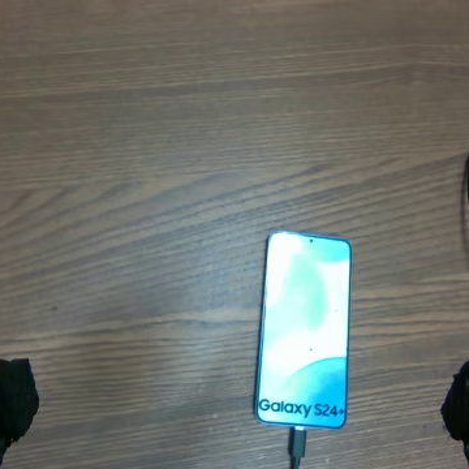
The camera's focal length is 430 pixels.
From this vantage point, how far off is the phone at <306, 304> in cm? Tell me briefly.
=> Close to 36 centimetres.
I need the width of the phone at <306, 304>. (in cm) Tell me briefly.
=> 7 centimetres or so.
What would a ruler say the phone at <306, 304> is, lengthwise in cm? Answer in a sentence.
=> I'd say 16 centimetres.
